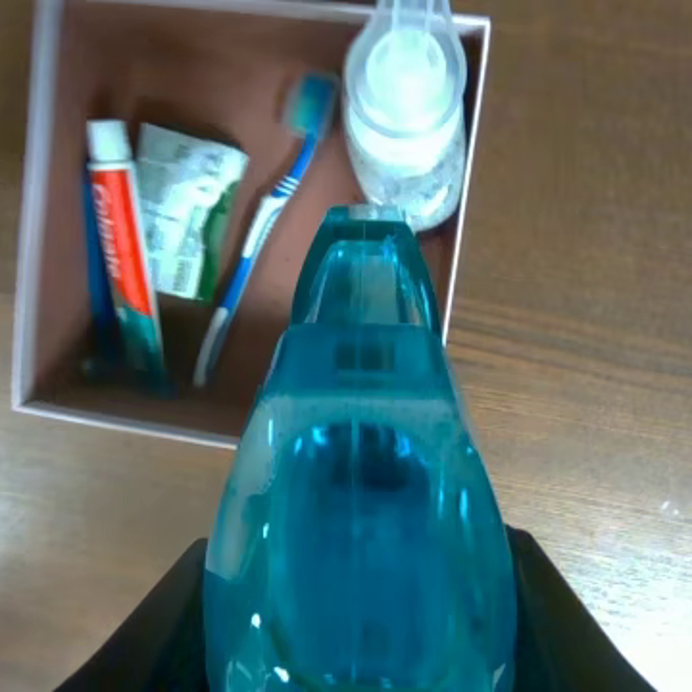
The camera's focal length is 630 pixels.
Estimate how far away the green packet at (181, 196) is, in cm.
33.1
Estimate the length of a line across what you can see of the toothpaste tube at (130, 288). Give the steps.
Actual size ≈ 14.2 cm
Edges: (103, 121), (147, 387)
Size in pixels = sqrt((147 - 103)^2 + (387 - 121)^2) = 270 px
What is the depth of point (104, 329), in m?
0.35
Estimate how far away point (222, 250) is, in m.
0.36
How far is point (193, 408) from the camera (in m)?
0.34
